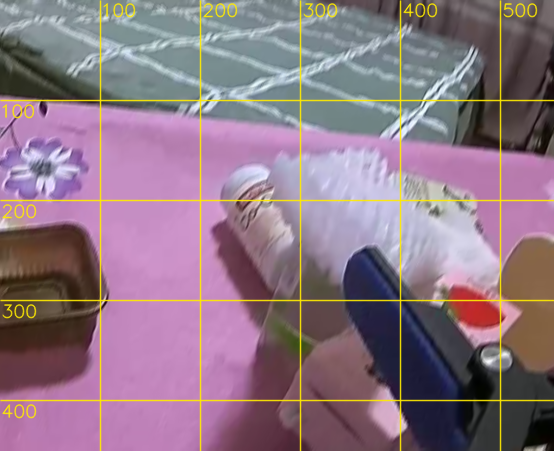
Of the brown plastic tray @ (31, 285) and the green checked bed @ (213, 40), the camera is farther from the green checked bed.
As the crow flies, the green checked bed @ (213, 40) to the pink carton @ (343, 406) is 1.363 meters.
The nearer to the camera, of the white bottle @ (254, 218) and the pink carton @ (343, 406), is the pink carton.
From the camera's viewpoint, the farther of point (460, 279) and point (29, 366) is point (460, 279).
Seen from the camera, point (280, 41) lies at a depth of 1.492 meters.
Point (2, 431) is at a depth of 0.164 meters.
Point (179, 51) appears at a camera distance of 1.192 meters.
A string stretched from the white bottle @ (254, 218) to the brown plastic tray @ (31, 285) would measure 0.131 meters.
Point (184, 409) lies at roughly 0.205 meters from the camera.
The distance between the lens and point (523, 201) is 0.433 meters.
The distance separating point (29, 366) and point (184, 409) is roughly 0.074 meters.
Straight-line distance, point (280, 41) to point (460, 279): 1.399 meters.
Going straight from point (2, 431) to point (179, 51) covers 1.176 meters.
